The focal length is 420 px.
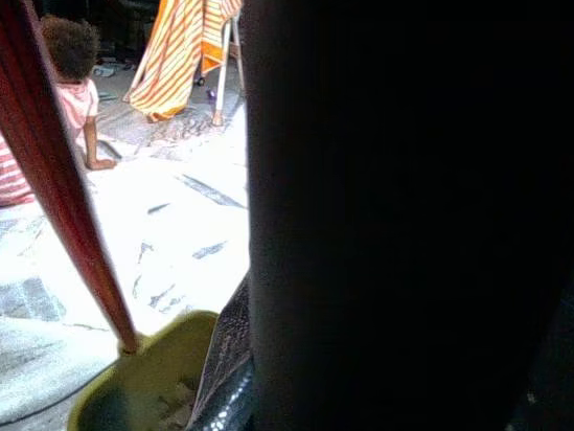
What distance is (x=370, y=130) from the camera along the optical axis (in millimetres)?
56

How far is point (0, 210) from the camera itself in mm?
1252

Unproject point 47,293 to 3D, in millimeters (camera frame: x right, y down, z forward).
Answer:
(-580, 188, 1040)

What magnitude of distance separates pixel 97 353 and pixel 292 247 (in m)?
1.006

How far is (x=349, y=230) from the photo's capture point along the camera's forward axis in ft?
0.200

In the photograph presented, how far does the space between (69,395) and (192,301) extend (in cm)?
34.1

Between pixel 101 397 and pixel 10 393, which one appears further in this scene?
pixel 10 393

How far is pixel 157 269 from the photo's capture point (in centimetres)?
118.0

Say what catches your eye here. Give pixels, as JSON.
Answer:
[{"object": "red shaft", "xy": [46, 154]}]

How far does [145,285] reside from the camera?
1124 millimetres

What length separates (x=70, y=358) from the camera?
915 mm

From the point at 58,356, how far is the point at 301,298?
3.341 ft

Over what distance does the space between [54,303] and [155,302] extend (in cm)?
22.8

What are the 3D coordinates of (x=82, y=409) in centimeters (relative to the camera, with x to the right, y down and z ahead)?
(-23.8, 22.5, 50.3)

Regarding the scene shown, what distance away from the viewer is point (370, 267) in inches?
2.42

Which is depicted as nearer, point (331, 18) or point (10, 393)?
point (331, 18)

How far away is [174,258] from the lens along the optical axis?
1.228 m

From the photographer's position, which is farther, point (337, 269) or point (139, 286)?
point (139, 286)
